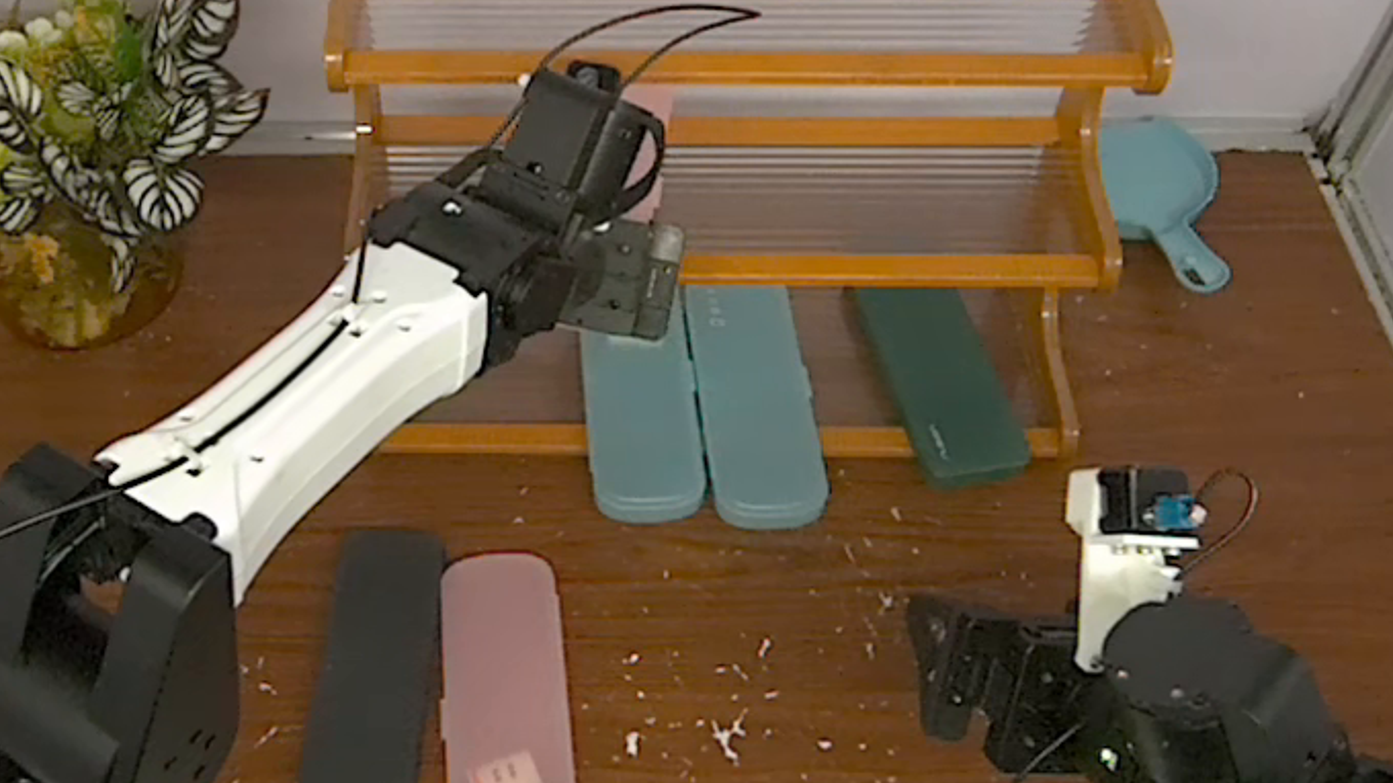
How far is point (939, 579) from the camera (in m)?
0.99
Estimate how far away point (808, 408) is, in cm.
101.9
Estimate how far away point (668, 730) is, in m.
0.92
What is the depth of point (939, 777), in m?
0.90
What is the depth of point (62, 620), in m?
0.55
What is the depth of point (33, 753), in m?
0.53
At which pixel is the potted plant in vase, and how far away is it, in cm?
(48, 136), 87.9 cm
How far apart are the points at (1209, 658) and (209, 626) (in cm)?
36.3
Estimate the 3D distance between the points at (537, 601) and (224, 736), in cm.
42.3
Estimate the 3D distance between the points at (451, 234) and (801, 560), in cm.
43.8
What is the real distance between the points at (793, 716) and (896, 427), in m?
0.22
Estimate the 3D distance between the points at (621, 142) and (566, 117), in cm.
3.3
